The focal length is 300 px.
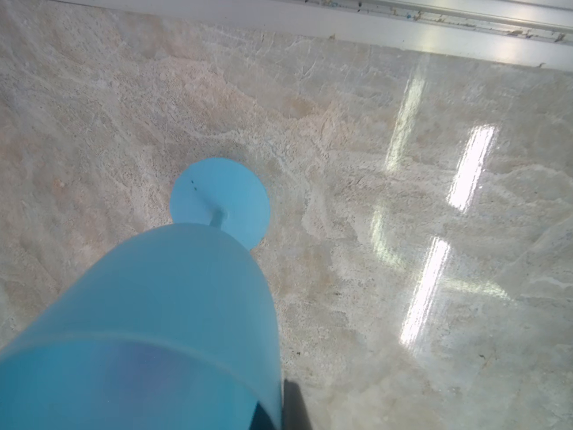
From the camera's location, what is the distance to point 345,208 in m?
0.253

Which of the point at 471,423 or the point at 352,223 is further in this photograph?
the point at 471,423

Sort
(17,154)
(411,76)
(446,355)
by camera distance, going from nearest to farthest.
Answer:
(411,76) < (17,154) < (446,355)

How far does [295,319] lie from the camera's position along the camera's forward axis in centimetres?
29.2

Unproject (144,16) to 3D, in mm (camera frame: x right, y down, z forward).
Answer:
(-102, -133, 217)

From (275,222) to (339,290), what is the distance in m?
0.086

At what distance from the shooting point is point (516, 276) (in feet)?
0.859

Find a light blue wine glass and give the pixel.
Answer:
(153,332)

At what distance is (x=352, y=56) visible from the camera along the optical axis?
217 mm

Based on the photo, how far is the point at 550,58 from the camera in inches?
8.53

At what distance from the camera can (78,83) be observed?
0.770 feet

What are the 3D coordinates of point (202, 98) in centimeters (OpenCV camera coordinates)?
(-6.6, -8.4, 23.2)

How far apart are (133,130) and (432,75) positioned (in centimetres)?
23.2

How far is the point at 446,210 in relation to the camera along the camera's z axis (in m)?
0.247

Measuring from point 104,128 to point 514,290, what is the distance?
1.237ft

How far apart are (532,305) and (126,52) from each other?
0.395m

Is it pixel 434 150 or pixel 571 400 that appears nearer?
pixel 434 150

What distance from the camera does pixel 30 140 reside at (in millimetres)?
252
